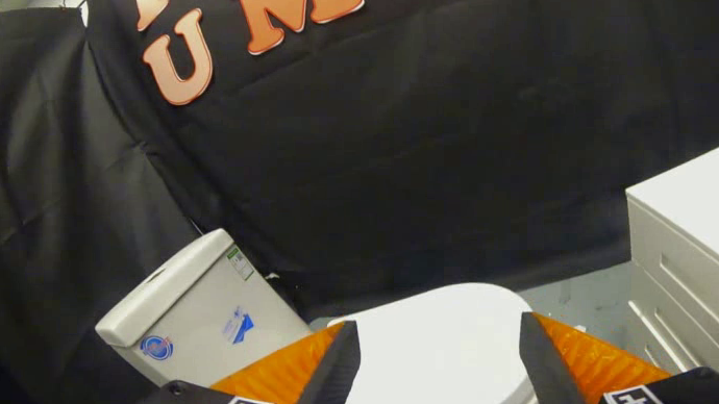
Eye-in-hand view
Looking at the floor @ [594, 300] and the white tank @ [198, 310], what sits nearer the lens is the white tank.
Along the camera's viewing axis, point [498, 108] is 95.4 cm out.
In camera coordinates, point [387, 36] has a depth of 91.0 cm.
